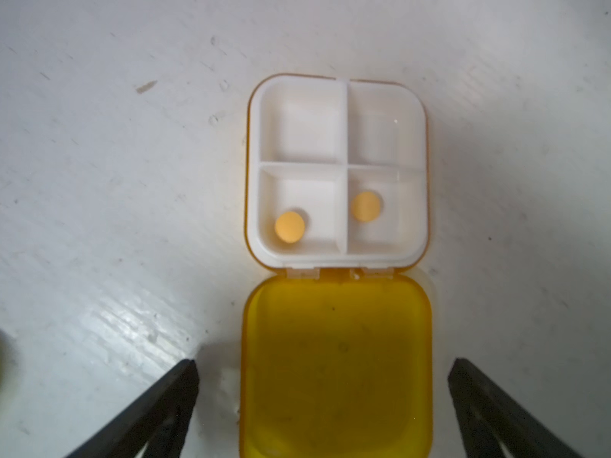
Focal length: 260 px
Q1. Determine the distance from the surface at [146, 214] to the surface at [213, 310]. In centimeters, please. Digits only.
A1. 4.2

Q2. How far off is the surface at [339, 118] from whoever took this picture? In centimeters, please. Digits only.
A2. 10.6

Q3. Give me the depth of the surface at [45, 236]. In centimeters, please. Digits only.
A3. 10.0

